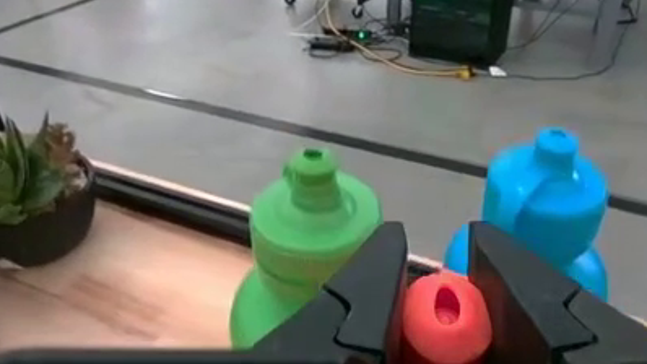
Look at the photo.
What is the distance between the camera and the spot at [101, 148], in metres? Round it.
2.15 m
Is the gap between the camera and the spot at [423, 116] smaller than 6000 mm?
yes
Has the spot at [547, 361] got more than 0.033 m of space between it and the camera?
yes
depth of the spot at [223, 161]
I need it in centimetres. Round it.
206 cm
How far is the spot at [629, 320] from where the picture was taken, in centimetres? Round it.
6 cm
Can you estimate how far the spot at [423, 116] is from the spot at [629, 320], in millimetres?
2308 mm
